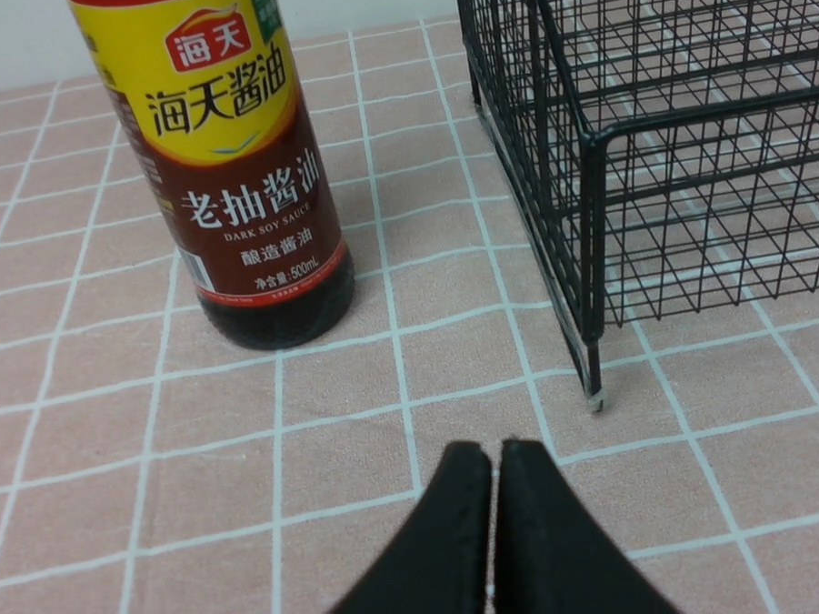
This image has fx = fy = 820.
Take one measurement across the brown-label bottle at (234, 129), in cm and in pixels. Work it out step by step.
Physical size ≈ 6.0 cm
Endpoints: (142, 164), (304, 103)
Apparent size = √((304 - 142)² + (164 - 103)²) = 173 px
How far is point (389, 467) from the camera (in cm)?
29.5
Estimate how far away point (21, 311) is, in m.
0.380
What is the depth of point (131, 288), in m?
0.385
